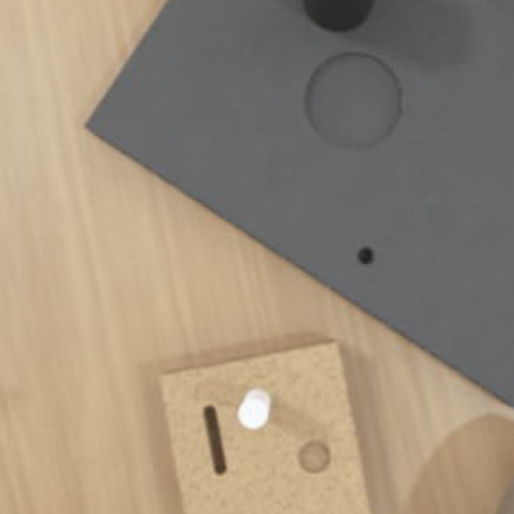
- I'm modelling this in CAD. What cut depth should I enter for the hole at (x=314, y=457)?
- 0.004 metres
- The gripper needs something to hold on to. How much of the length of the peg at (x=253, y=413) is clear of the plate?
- 0.036 metres
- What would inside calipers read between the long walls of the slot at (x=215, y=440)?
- 0.005 metres
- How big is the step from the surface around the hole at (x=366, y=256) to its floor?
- 0.007 metres
